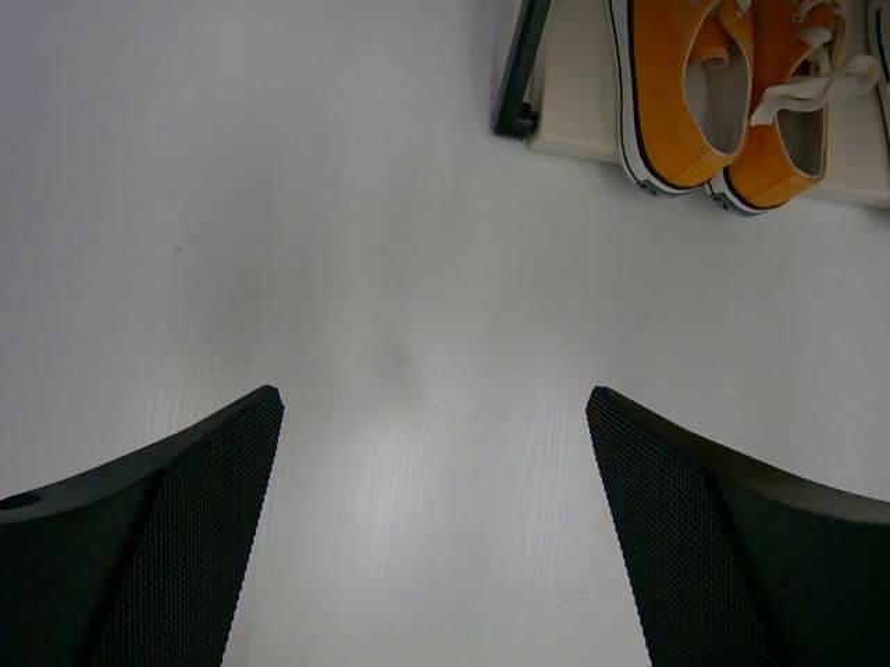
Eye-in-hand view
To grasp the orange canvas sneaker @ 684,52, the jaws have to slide right.
